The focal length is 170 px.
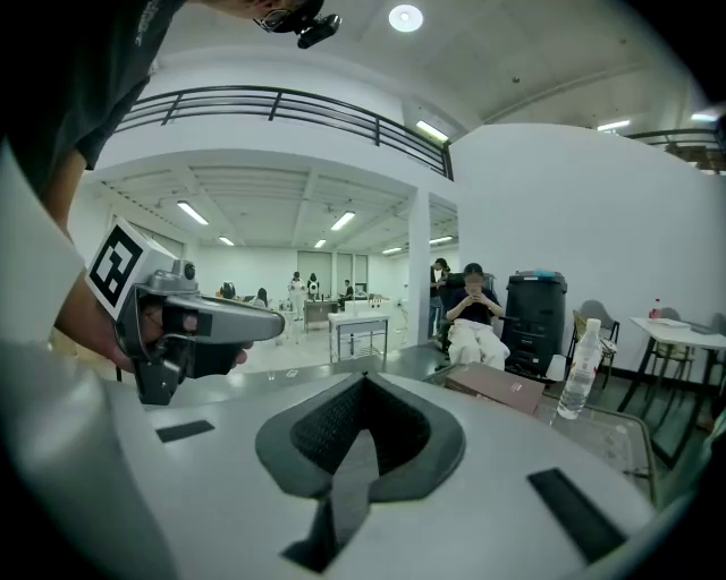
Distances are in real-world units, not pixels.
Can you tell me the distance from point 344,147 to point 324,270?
412.1 centimetres

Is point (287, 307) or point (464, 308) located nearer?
point (464, 308)

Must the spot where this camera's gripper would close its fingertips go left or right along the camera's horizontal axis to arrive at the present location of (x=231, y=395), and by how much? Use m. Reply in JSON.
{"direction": "left", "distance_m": 1.144}

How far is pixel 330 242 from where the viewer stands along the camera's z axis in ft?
16.768

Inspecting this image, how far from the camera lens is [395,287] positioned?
19.647 ft

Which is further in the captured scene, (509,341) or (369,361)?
(369,361)

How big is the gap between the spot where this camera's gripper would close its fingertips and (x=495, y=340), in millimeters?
1393

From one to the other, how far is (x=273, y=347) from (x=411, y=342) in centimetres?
241.2

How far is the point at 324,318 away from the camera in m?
4.170

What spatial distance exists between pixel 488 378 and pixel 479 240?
2616 mm

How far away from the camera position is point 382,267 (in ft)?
18.767

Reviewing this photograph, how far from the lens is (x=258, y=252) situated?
4.925m

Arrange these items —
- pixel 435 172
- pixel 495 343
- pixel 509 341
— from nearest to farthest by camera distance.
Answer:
pixel 495 343 < pixel 509 341 < pixel 435 172

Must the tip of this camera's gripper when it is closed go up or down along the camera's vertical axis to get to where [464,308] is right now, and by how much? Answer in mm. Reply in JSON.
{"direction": "down", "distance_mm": 126}

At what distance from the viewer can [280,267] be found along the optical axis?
5.191 metres

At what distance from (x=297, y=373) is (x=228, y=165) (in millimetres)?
2825

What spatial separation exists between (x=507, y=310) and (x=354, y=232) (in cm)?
421.3

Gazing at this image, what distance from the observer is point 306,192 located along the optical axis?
2.454 meters

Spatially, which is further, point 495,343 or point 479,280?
point 479,280

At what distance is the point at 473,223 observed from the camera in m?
2.404

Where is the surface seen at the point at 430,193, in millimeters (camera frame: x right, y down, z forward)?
(998, -1475, 2359)

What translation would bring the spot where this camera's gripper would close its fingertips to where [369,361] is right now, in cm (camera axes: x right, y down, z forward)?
(5.2, 82.3, 186.1)

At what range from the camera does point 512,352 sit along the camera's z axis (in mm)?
1307

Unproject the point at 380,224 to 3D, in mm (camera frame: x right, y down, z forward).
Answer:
(388, -1650, 4264)

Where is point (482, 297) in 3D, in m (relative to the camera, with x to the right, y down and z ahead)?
(0.957, 0.070, 1.250)

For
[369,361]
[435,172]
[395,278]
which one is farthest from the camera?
[395,278]

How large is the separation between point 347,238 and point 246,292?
3.696 meters
